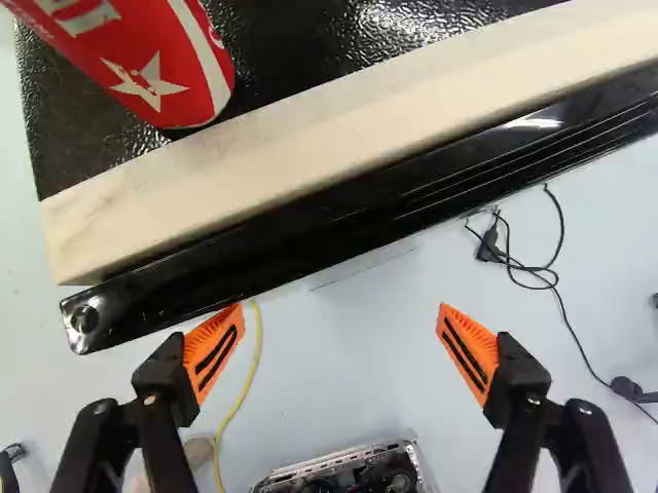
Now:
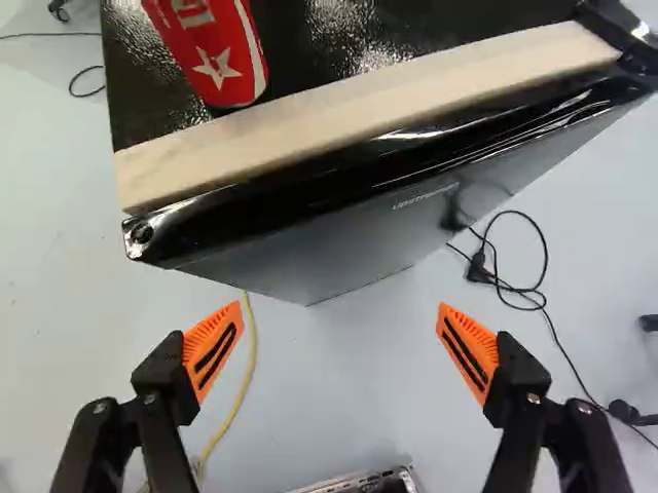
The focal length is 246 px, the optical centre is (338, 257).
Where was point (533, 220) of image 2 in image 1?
[552, 193]
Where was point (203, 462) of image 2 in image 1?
[218, 438]
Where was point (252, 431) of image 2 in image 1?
[263, 410]
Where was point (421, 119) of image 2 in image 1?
[449, 138]
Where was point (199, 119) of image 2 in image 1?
[144, 147]
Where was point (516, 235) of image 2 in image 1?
[533, 210]
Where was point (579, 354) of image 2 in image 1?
[587, 333]
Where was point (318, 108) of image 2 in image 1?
[303, 126]
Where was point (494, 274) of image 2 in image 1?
[505, 253]
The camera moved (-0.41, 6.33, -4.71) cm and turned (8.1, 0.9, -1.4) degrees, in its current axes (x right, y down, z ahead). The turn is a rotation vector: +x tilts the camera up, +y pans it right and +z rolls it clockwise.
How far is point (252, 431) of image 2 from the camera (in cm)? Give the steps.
In image 1: (263, 410)
Lens distortion: small
Without the rotation = (263, 410) rotated by (-8.1, -0.9, 1.4) degrees = (246, 462)
Shift in y = 462 − 431 = 31 px
Pixels from centre = 462 − 257 = 205 px
Depth = (focal length × move down − pixels from centre × move ahead) ÷ shift = (246 × 6.33 − 205 × (-4.71)) ÷ 31 = (1557.18 − (-965.55)) ÷ 31 = 2522.73 ÷ 31 = 81.4 cm
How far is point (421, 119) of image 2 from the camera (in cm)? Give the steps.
In image 1: (449, 138)
Lens distortion: small
Without the rotation = (449, 138) rotated by (-8.1, -0.9, 1.4) degrees = (441, 182)
Shift in y = 182 − 119 = 63 px
Pixels from centre = 182 − 257 = -75 px
Depth = (focal length × move down − pixels from centre × move ahead) ÷ shift = (246 × 6.33 − (-75) × (-4.71)) ÷ 63 = (1557.18 − 353.25) ÷ 63 = 1203.93 ÷ 63 = 19.1 cm
